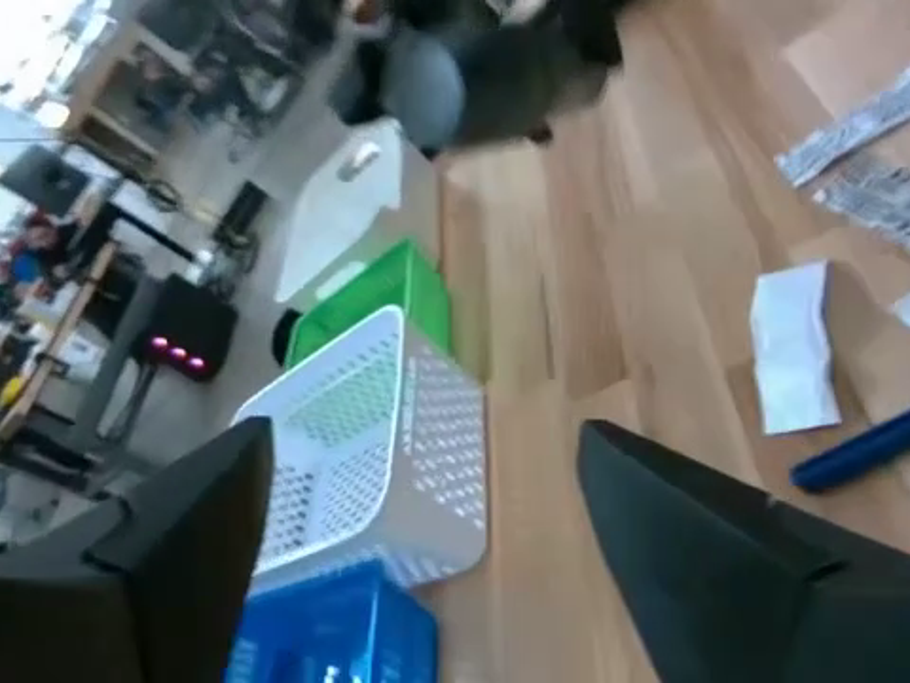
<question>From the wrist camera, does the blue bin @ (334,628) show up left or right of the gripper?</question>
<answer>Left.</answer>
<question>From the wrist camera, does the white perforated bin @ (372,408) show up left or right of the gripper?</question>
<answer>Left.</answer>
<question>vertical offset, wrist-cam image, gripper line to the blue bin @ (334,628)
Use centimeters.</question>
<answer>Down: 23.8 centimetres.</answer>
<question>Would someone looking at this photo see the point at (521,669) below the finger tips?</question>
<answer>Yes.</answer>
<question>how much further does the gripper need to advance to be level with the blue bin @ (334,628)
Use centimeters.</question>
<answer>20.0 centimetres.</answer>
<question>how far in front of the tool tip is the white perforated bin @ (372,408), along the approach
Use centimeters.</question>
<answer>30.9 centimetres.</answer>
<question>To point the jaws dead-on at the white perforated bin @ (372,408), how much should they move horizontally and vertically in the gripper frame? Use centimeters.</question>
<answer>Left: 1.9 centimetres; down: 14.0 centimetres.</answer>
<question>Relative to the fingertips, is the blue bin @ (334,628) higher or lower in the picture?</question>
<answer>Lower.</answer>
